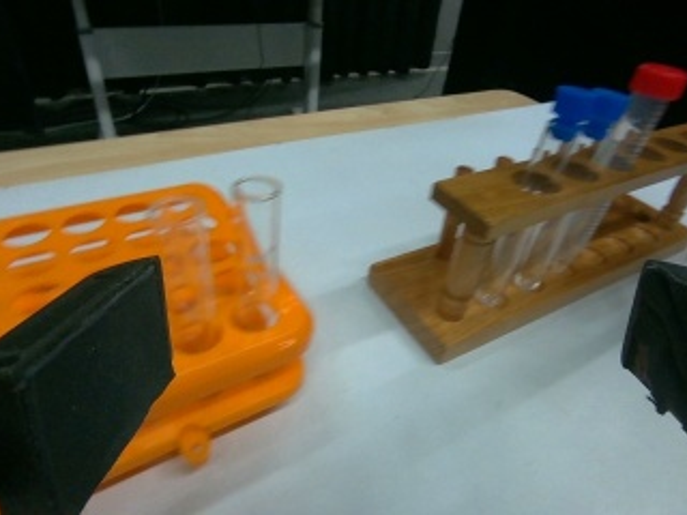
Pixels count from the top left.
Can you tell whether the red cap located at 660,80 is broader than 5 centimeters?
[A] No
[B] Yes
[A] No
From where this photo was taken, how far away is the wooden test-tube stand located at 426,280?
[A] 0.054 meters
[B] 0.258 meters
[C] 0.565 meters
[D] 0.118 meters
[B] 0.258 meters
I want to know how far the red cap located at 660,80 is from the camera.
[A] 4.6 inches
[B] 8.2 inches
[B] 8.2 inches
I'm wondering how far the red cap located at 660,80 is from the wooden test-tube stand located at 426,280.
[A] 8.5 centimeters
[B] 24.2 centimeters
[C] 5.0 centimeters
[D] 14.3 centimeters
[D] 14.3 centimeters
